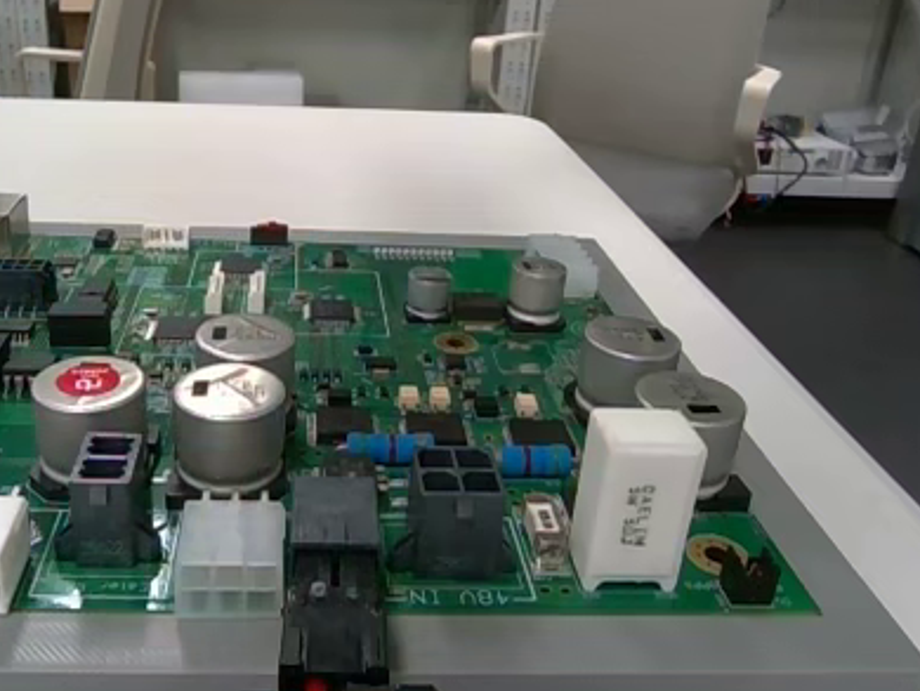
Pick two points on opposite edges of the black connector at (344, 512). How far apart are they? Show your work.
Actual span ≈ 1.2 cm
Opposite edges: (291, 512), (378, 512)
Span in the image = 378 - 291 = 87 px
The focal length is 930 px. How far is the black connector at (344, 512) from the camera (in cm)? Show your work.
Depth = focal length · actual span / span in the image = 930 · 1.2 / 87 = 12.8 cm
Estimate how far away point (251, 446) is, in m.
0.143
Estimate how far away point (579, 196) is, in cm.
80.7
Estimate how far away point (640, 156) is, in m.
1.904
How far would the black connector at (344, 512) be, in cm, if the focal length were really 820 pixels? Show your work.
Depth = focal length · actual span / span in the image = 820 · 1.2 / 87 = 11.3 cm
